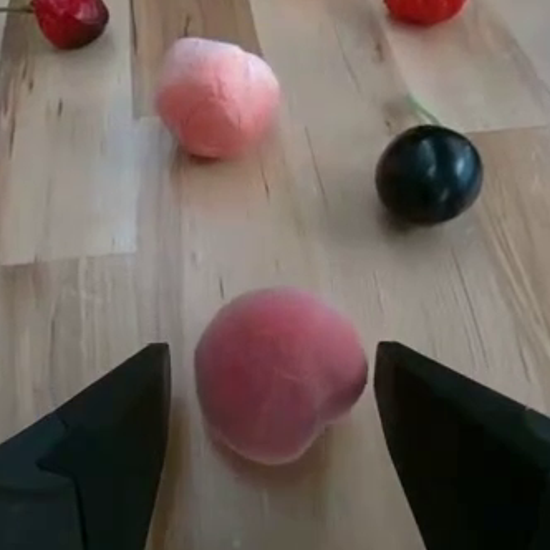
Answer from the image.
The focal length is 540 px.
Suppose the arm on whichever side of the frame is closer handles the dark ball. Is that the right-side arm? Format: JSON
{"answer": "yes"}
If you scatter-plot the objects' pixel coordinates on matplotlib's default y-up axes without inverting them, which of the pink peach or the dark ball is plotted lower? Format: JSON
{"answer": "the dark ball"}
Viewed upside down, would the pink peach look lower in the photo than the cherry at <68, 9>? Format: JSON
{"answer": "no"}
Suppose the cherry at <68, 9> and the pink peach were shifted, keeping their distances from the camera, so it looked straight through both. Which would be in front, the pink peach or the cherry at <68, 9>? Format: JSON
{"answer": "the pink peach"}
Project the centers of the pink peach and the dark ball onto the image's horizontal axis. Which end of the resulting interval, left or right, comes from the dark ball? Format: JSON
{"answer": "right"}
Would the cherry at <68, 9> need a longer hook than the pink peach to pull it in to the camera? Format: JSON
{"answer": "yes"}
